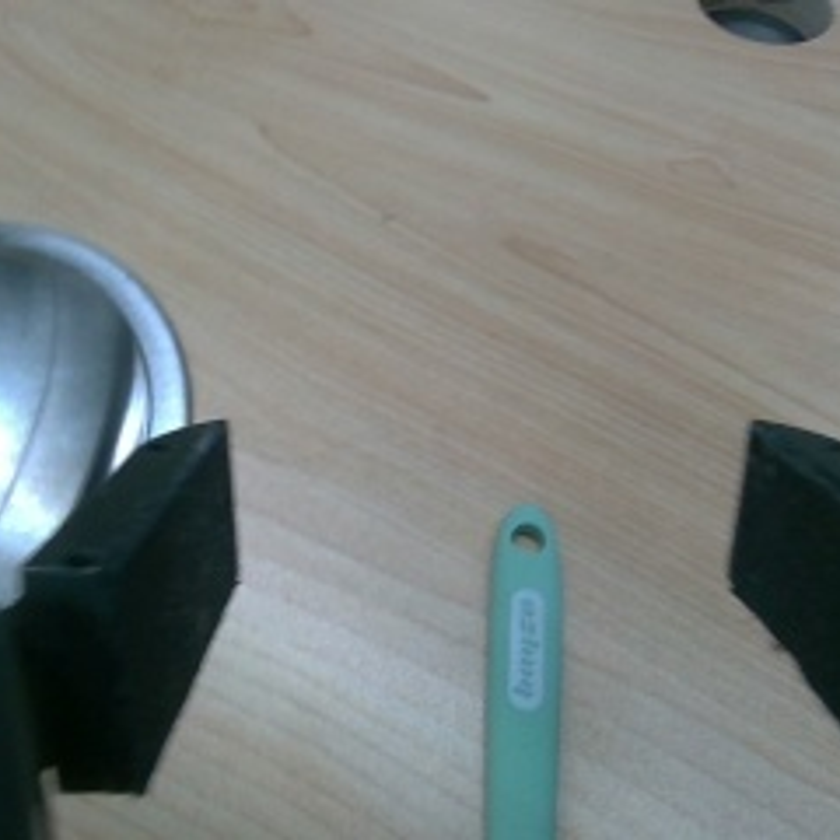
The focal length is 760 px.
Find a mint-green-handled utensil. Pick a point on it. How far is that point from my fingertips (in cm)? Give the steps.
Where the fingertips would meet: pixel (482, 463), depth ≈ 11.2 cm
Mint-green-handled utensil: pixel (523, 691), depth ≈ 15.1 cm
Ahead = object depth - fingertip depth = 15.1 - 11.2 = 3.9 cm
Right of the fingertips ≈ 1.1 cm
Down from the fingertips ≈ 4.8 cm
Total distance = √(ahead² + right² + down²) = √(3.9² + 1.1² + 4.8²) = 6.3 cm
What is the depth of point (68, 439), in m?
0.18
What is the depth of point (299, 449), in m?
0.19
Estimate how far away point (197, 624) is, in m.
0.09
